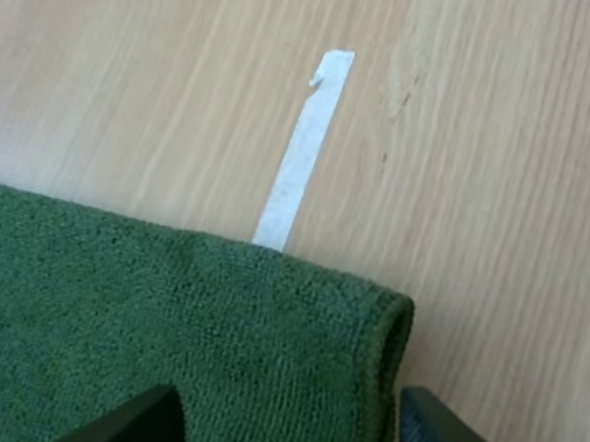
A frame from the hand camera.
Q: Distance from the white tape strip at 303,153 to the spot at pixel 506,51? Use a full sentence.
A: The white tape strip at 303,153 lies at a distance from the spot at pixel 506,51 of about 0.078 meters.
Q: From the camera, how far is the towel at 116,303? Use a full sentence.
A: Relative to the camera, the towel at 116,303 sits at a depth of 0.179 meters.
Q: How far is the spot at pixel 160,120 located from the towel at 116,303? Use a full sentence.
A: Between the spot at pixel 160,120 and the towel at 116,303, the distance is 0.077 meters.
